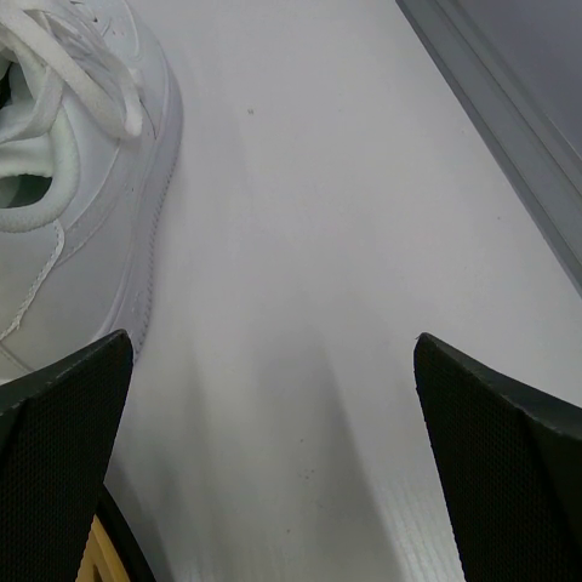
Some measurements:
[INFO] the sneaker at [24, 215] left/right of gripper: Left
